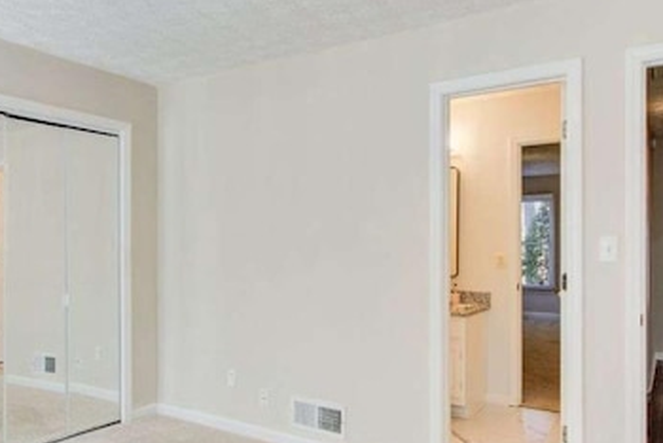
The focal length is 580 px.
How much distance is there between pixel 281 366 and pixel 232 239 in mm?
918

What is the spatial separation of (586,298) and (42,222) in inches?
128

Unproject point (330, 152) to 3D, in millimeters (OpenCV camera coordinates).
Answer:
(-5, -420, 3538)

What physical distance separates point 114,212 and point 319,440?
2111 millimetres

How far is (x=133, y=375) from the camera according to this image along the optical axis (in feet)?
13.6

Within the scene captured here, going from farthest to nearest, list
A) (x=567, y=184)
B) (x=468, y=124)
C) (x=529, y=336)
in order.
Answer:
(x=529, y=336)
(x=468, y=124)
(x=567, y=184)

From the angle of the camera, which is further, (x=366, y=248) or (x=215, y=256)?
(x=215, y=256)

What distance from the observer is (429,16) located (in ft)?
9.94

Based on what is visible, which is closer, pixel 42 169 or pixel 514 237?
pixel 42 169

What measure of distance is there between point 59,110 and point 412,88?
2230 mm

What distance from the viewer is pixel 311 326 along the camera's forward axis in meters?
3.58

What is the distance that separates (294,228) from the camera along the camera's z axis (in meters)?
3.67

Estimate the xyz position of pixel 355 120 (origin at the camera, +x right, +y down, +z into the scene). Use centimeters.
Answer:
(14, -60, 344)

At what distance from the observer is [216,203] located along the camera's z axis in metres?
4.04

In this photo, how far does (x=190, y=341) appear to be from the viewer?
13.7 ft

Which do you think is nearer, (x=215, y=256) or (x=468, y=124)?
(x=215, y=256)

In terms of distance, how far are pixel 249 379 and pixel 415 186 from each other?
1.74 metres

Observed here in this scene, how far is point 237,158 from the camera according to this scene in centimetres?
395

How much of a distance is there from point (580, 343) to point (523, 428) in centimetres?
157

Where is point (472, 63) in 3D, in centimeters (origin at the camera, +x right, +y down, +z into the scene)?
(74, -83, 304)

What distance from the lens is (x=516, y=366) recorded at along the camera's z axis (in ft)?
14.9

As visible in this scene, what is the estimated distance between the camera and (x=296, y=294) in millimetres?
3655

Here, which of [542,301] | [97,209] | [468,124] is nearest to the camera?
[97,209]
